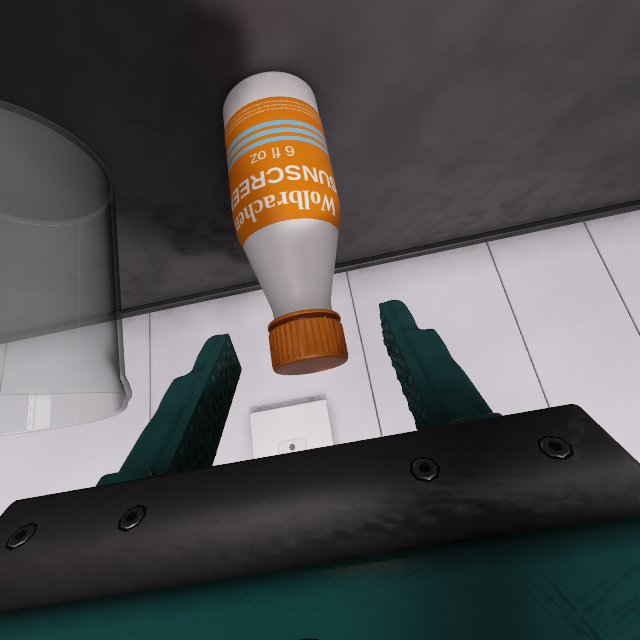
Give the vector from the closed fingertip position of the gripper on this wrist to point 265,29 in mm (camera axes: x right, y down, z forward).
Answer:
(-19, -141, 5)

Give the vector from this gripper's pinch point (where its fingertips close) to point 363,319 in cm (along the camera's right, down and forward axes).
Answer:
(5.2, -0.8, 21.5)

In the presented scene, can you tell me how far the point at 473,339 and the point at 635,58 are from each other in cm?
22.8

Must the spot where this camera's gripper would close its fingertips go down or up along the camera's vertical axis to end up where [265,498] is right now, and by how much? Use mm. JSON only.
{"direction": "down", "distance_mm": 22}

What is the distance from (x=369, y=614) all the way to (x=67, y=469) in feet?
1.42

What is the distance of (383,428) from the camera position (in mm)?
331

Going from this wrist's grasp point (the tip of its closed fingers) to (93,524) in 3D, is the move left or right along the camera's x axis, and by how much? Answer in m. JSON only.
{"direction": "left", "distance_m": 0.034}

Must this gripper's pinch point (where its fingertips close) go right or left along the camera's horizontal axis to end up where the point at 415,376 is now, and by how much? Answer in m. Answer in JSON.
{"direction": "right", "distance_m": 0.033}

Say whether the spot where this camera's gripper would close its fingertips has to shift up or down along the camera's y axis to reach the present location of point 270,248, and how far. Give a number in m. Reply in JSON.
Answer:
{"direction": "up", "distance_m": 0.038}

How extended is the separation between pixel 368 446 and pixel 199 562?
32mm

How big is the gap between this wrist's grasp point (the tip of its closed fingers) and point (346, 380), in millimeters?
207

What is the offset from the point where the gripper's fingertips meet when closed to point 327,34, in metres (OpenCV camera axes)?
(0.009, -0.144, 0.011)

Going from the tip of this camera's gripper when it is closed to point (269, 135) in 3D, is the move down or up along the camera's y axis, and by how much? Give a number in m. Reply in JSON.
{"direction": "up", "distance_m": 0.093}

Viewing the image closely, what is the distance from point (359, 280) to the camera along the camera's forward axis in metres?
0.38

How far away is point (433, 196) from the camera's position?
296mm

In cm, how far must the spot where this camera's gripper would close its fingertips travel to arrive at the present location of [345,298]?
23.0

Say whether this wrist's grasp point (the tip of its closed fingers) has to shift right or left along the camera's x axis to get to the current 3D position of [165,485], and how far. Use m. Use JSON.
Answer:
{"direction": "left", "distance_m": 0.023}

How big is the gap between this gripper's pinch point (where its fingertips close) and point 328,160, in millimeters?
88

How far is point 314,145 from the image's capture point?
162mm

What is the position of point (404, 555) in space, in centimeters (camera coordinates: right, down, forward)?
(1.1, 3.1, 4.6)
